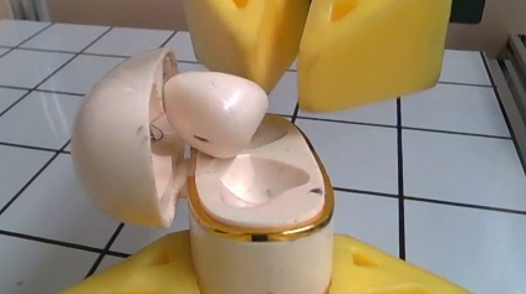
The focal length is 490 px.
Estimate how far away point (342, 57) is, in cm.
9.1
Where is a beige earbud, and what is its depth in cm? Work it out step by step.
Position in the image: (215, 109)
Endpoints: (164, 89), (257, 129)
Span in pixels = √((257 - 164)² + (129 - 89)²) = 101 px
True span ≈ 1.7 cm
Depth = focal length · true span / span in pixels = 490 · 1.7 / 101 = 8.2 cm
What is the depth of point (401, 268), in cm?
7.5
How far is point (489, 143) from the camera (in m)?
0.437
